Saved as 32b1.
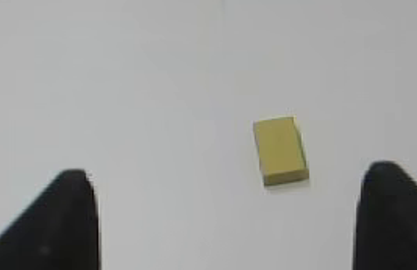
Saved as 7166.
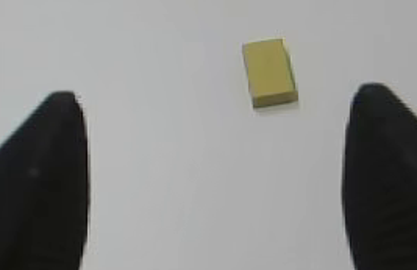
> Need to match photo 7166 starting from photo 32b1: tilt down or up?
Down
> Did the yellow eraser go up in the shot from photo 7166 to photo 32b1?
No
